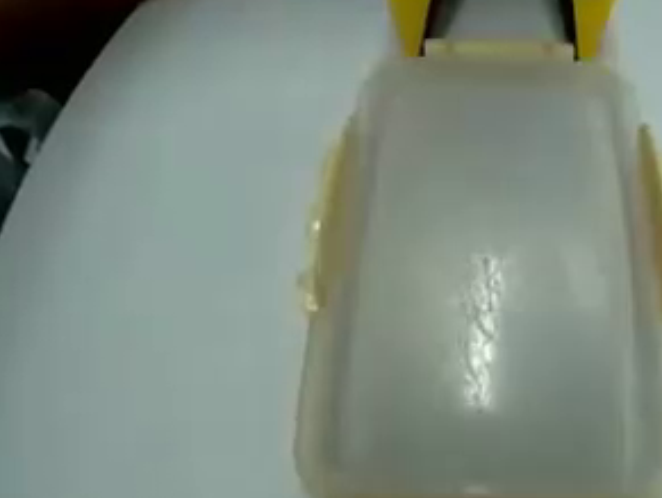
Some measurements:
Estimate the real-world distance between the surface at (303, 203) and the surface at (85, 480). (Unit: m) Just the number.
0.132
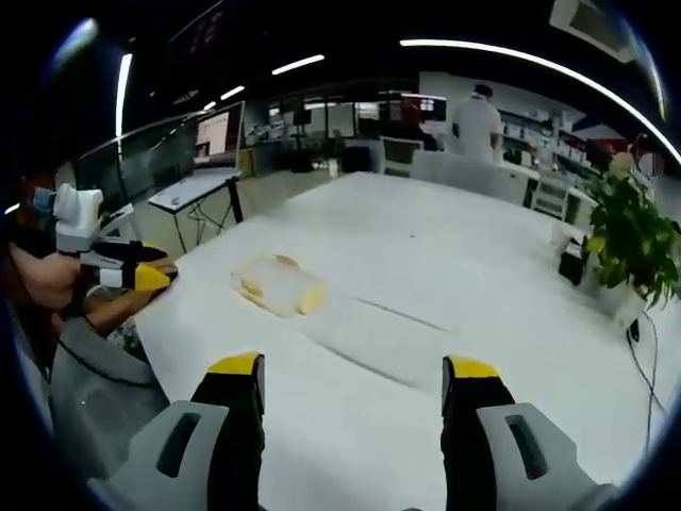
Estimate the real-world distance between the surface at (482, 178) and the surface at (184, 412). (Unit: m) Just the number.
1.185
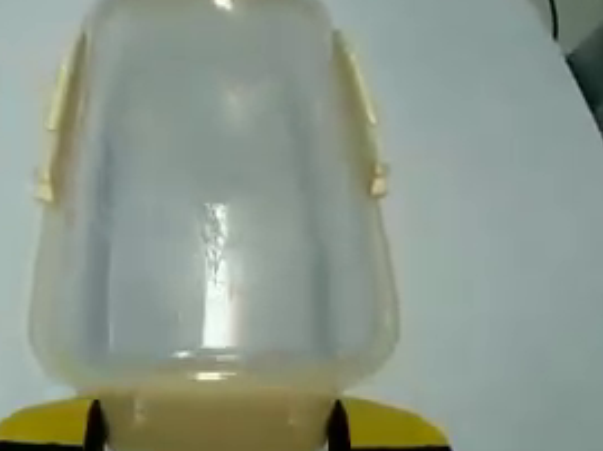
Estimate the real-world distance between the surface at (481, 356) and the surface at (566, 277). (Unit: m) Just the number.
0.076
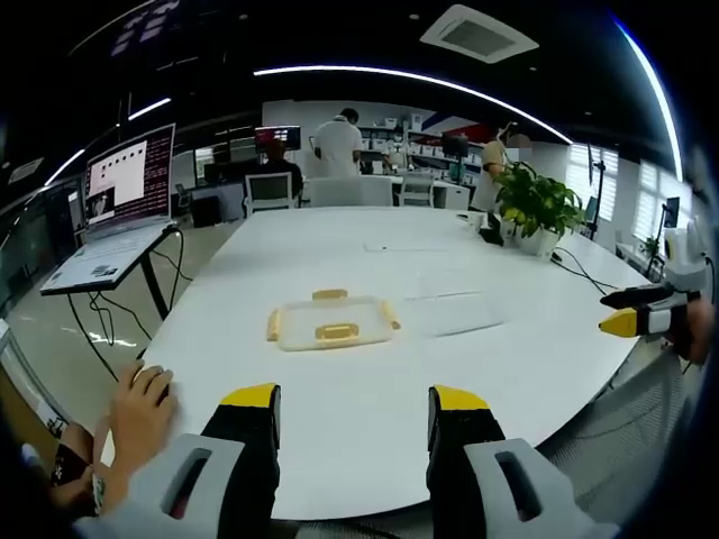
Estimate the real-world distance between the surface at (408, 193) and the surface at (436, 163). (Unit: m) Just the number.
2.814
